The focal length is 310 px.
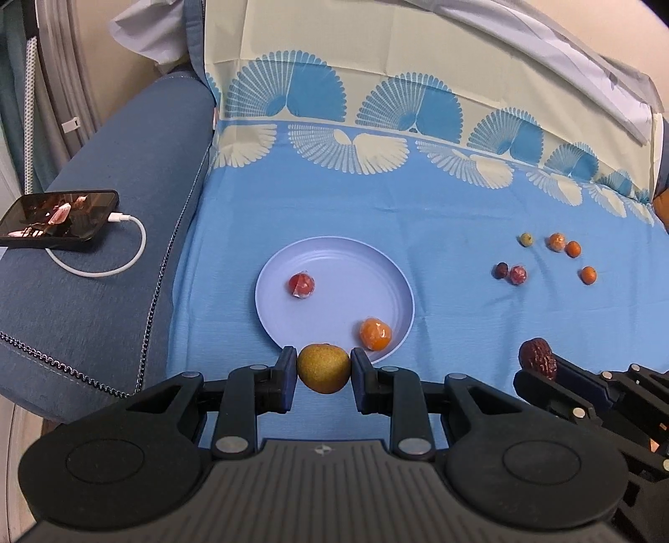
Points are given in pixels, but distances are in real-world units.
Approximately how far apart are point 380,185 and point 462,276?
9.51 inches

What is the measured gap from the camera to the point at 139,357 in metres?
0.268

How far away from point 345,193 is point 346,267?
184 mm

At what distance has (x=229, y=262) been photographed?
1.399ft

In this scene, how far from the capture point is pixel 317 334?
37.0 centimetres

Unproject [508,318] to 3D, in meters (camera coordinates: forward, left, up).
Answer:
(0.411, -0.276, -0.059)

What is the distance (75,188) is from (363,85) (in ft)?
1.948

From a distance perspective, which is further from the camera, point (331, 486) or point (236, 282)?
point (236, 282)

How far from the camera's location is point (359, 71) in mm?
569

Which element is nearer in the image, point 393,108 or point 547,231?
point 547,231

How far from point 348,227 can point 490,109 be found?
0.537m

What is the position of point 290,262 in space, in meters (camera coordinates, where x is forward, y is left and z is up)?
(0.423, 0.049, 0.022)

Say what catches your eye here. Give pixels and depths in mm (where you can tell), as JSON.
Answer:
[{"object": "wrapped red fruit", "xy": [301, 285], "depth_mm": 387}, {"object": "phone", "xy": [58, 219]}, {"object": "pale blue plate", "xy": [334, 259], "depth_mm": 439}, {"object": "blue patterned cloth", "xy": [418, 233], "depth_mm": 506}, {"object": "yellow-green round fruit", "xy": [324, 368], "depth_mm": 134}, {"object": "wrapped orange fruit", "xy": [375, 333], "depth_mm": 352}]

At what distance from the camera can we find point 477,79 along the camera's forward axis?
58.0cm

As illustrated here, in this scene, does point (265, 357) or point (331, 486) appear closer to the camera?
point (331, 486)

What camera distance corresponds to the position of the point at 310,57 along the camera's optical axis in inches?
21.14

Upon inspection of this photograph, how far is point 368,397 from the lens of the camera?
0.100m

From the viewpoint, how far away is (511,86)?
1.906 feet
